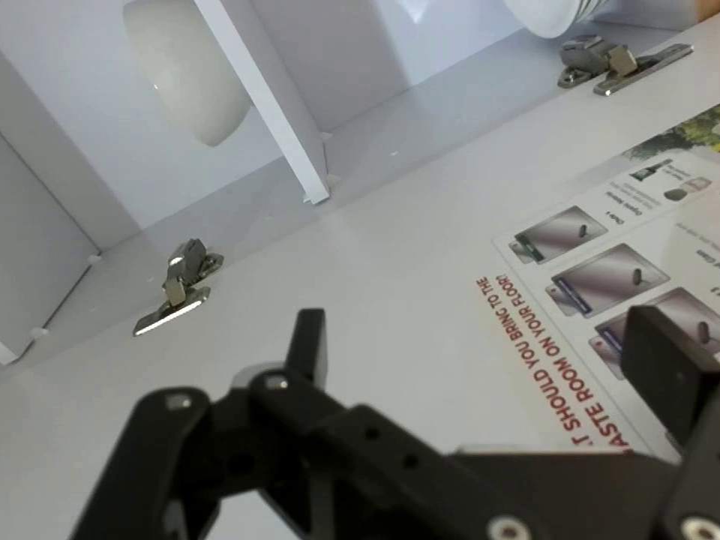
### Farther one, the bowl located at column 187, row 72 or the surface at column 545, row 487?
bowl located at column 187, row 72

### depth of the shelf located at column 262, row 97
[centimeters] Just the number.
44.3

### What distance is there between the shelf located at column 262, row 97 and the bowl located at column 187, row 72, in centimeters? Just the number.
7.6

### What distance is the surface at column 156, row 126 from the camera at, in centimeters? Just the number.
63.8

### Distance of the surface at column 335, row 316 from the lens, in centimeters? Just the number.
28.9

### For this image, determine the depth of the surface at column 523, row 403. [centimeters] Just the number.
17.9

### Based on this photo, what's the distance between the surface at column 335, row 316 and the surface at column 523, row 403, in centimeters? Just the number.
13.0

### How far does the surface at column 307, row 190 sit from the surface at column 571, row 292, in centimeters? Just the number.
29.0

